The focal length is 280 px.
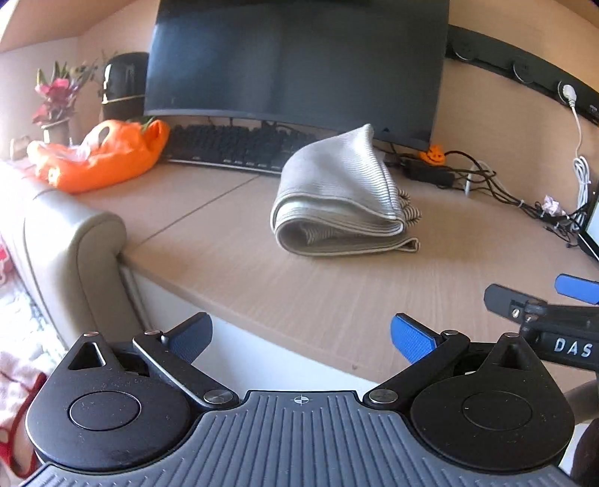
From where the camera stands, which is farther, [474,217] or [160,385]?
[474,217]

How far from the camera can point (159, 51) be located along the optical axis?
1.684ft

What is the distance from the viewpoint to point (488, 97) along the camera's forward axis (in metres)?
0.446

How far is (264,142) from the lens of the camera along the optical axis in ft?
1.614

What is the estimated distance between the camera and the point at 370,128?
14.04 inches

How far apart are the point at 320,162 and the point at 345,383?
0.241m

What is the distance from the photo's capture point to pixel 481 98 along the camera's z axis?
45.5 cm

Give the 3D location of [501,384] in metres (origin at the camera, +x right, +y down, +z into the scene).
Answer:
(0.055, 0.037, 0.055)

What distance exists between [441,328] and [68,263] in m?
0.341

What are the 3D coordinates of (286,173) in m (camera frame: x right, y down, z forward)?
(-0.015, -0.086, 0.312)

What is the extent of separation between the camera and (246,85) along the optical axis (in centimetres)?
48.5

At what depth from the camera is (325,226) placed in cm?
26.2

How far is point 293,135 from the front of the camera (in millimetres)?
506

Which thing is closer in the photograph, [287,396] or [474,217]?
[287,396]

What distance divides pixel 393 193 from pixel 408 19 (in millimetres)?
336

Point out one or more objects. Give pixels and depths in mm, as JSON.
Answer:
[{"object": "beige striped garment", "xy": [337, 199], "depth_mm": 265}, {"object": "beige padded armrest", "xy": [75, 232], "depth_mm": 196}, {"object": "wooden desk", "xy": [300, 300], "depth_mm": 229}, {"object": "orange garment", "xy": [101, 157], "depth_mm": 377}, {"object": "keyboard", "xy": [232, 146], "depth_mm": 485}]

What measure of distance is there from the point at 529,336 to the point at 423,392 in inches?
3.68
